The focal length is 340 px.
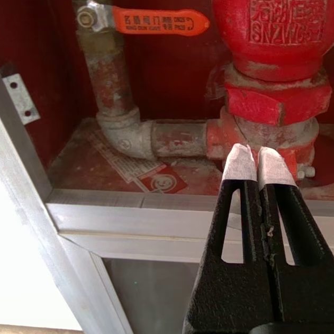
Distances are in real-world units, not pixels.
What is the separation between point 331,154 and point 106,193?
23.3 cm

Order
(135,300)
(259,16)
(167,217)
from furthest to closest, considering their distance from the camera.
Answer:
(135,300), (167,217), (259,16)

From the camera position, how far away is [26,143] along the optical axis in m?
0.300

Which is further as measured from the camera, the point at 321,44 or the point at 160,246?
the point at 160,246

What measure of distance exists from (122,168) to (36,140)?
0.082 metres

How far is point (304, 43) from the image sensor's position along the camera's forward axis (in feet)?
0.749

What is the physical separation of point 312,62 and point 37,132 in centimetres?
24.4

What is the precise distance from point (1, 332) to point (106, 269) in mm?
896

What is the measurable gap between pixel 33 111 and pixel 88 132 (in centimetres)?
11.2

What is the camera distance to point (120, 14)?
25.7 cm

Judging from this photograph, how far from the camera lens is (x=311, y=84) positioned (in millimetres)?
260

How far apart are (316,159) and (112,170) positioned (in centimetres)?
21.1

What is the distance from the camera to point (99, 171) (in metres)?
0.360

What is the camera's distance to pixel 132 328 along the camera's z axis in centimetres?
47.2

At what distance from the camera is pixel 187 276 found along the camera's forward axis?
1.207ft

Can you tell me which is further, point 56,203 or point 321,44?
point 56,203

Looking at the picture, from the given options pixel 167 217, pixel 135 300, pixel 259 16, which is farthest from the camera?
pixel 135 300

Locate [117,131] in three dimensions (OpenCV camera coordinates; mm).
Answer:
(-46, -34, 346)

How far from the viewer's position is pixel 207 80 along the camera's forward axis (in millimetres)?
388

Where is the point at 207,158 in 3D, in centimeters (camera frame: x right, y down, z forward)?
(4.3, -0.9, 35.5)

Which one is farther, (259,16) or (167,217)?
(167,217)

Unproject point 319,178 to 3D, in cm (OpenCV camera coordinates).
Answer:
(14.8, 1.1, 31.5)

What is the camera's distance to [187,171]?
0.348 metres
